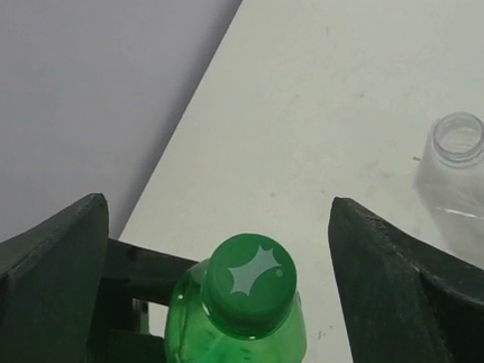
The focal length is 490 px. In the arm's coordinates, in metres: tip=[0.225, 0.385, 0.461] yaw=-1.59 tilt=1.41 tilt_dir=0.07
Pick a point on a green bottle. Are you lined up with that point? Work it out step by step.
Green bottle: pixel (235, 332)
Spot straight below the gripper: (246, 223)
Offset right in the image ≈ -0.008 m
Offset up in the image ≈ -0.032 m
Image right, in the arm's axes = (cos(yaw), sin(yaw)) = (cos(-1.59), sin(-1.59)) = (-0.019, -1.000)
Image up, in the arm's axes = (-sin(yaw), cos(yaw)) = (1.000, -0.019)
Move = offset right × image right + offset up × image up = -0.008 × (-0.019, -1.000) + (-0.032) × (1.000, -0.019) = (-0.032, 0.009) m
New position = tip + move = (0.225, 0.385) + (-0.032, 0.009) = (0.193, 0.394) m
Length of the move = √((-0.032)² + 0.009²) = 0.033 m
Lined up (within 0.02 m)? 0.033 ≥ 0.02, so no
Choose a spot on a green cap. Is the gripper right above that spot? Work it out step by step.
Green cap: pixel (252, 270)
Spot straight below the gripper: (246, 223)
Offset right in the image ≈ 0.001 m
Offset up in the image ≈ -0.016 m
Image right, in the arm's axes = (cos(yaw), sin(yaw)) = (cos(-1.59), sin(-1.59)) = (-0.019, -1.000)
Image up, in the arm's axes = (-sin(yaw), cos(yaw)) = (1.000, -0.019)
Move = offset right × image right + offset up × image up = 0.001 × (-0.019, -1.000) + (-0.016) × (1.000, -0.019) = (-0.016, -0.001) m
New position = tip + move = (0.225, 0.385) + (-0.016, -0.001) = (0.209, 0.384) m
Length of the move = √((-0.016)² + (-0.001)²) = 0.016 m
Lined up (within 0.02 m)? 0.016 < 0.02, so yes
